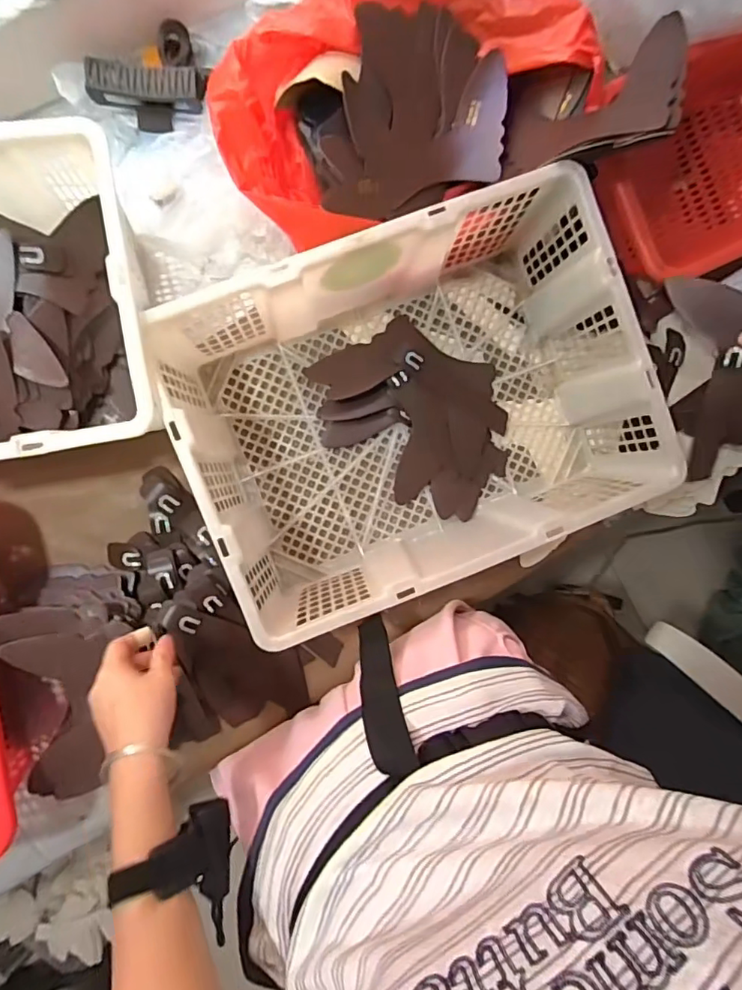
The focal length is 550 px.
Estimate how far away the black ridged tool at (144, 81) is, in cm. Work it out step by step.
Edge pixels: (87, 94), (192, 45)
Actual size across the view ~ 13.6 cm
Size in pixels = sqrt((192 - 87)**2 + (94 - 45)**2) = 116 px
Depth = focal length * actual size / size in pixels = 550 * 13.6 / 116 = 64.5 cm
